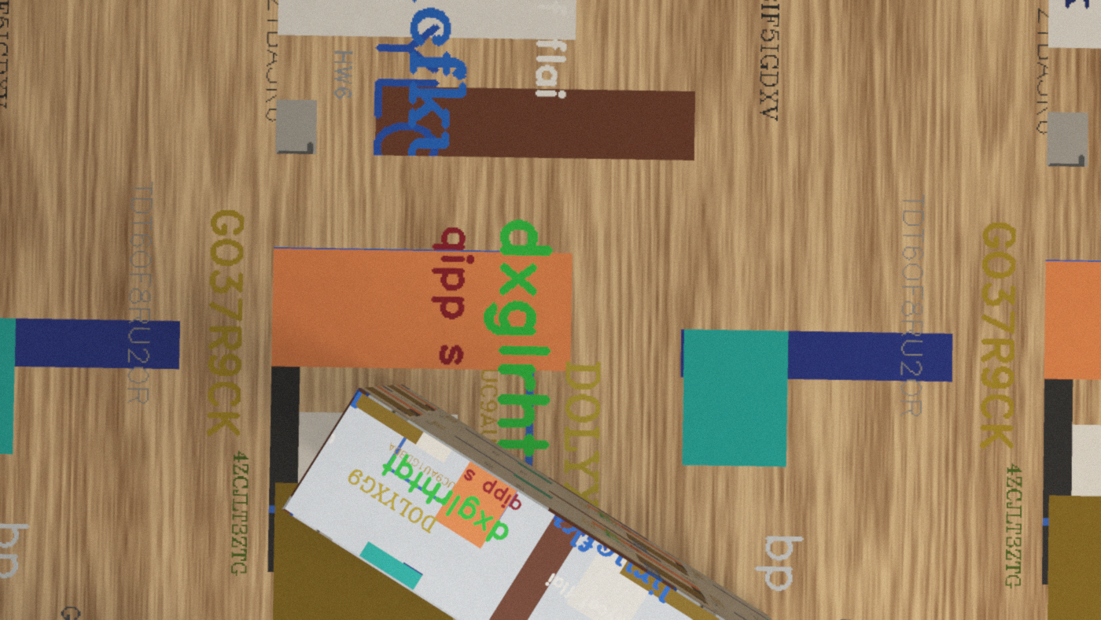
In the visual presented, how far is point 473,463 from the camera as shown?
901mm

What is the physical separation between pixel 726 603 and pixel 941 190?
0.254 m

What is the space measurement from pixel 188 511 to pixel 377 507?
0.958 feet

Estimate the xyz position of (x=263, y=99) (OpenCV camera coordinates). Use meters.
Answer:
(-0.132, -0.097, 1.177)

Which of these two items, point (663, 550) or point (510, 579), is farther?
point (663, 550)

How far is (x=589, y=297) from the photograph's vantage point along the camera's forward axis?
3.854 ft

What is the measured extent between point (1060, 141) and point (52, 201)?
1.522 ft

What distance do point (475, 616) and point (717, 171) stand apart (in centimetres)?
34.1

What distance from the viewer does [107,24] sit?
46.36 inches

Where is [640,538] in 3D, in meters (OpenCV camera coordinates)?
(0.040, 0.101, 1.130)

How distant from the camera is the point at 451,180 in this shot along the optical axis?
1.176 meters

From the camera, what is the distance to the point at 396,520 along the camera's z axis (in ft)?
2.955

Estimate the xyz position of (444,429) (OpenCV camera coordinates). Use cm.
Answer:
(-4.1, 4.7, 100.0)

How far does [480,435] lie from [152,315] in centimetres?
16.2

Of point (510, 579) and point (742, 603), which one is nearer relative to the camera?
point (510, 579)

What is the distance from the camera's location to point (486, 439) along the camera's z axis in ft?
3.770

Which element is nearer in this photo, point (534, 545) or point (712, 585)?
point (534, 545)

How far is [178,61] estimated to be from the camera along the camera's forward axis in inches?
46.35

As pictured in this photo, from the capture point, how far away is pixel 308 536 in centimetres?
117.2

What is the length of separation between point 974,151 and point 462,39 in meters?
0.241

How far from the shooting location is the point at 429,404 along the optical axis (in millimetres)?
1137
